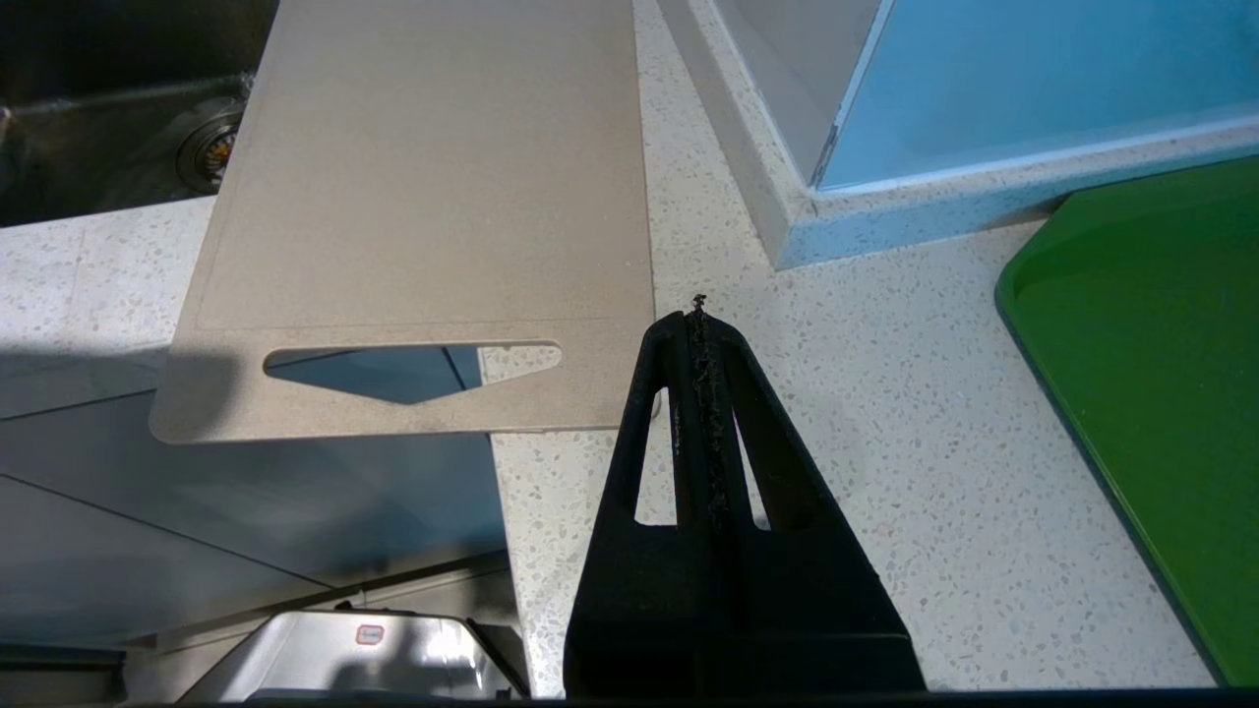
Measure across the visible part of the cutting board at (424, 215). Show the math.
Real size ~ 25.1 cm
Endpoints: (210, 223), (647, 208)
Apparent size = sqrt((647 - 210)**2 + (223 - 208)**2) = 437 px
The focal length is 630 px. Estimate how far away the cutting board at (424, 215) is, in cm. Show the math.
Distance = focal length * real size / apparent size = 630 * 25.1 / 437 = 36.2 cm
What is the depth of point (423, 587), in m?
1.101
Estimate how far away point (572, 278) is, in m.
0.351
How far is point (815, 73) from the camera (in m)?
0.292
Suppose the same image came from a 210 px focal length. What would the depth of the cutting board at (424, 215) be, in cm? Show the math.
Distance = focal length * real size / apparent size = 210 * 25.1 / 437 = 12.1 cm
